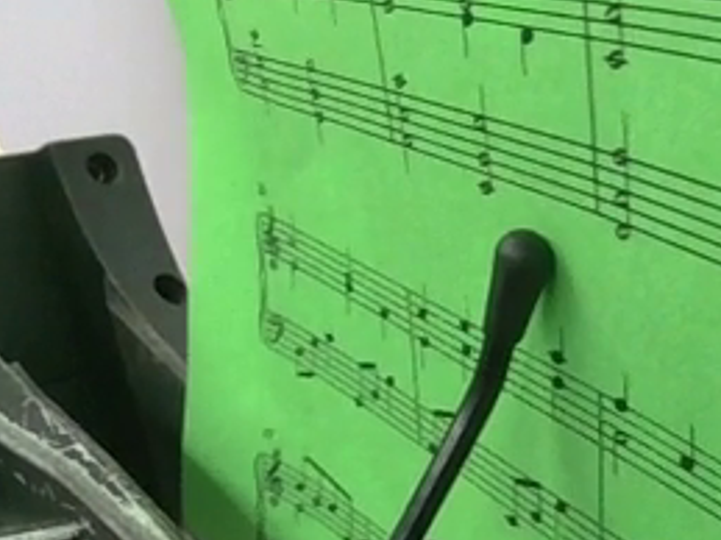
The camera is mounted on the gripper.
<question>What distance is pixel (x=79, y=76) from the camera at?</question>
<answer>66.8 cm</answer>
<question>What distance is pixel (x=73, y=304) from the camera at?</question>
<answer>25.4 cm</answer>
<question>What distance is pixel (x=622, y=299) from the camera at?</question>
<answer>12.1 cm</answer>
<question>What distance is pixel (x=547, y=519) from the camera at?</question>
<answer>13.9 cm</answer>
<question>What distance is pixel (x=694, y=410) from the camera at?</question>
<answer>11.6 cm</answer>
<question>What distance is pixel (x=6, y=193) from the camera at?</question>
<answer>25.7 cm</answer>
